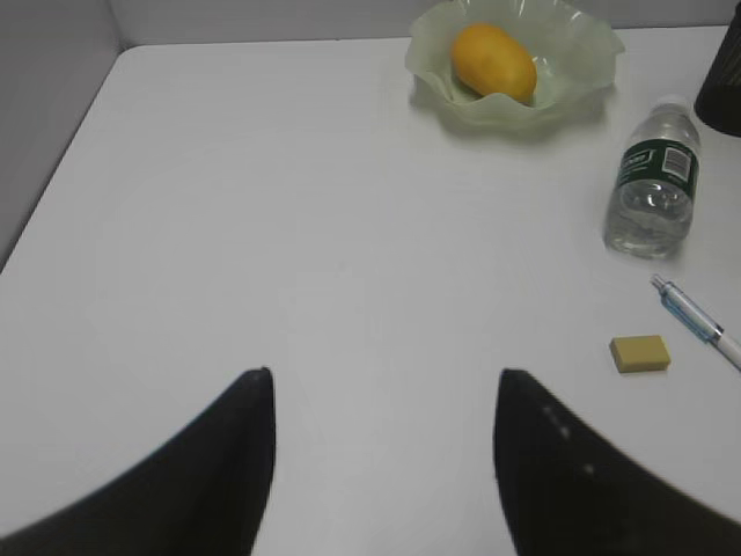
The spot occupied by the small yellow block eraser at pixel x=637, y=353 is where the pen at pixel x=675, y=300 needs to end up; what move in the camera's left/right, up/down and forward/back directions gets it there?
A. right by 4.2 centimetres, then up by 3.3 centimetres, then back by 3.2 centimetres
B. left by 4.2 centimetres, then up by 3.3 centimetres, then back by 3.2 centimetres
C. left by 4.2 centimetres, then down by 3.3 centimetres, then back by 3.2 centimetres
D. right by 4.2 centimetres, then down by 3.3 centimetres, then back by 3.2 centimetres
C.
Please say whether the small yellow block eraser is too wide for gripper fingers that open to 1 centimetre.
A. Yes
B. No
A.
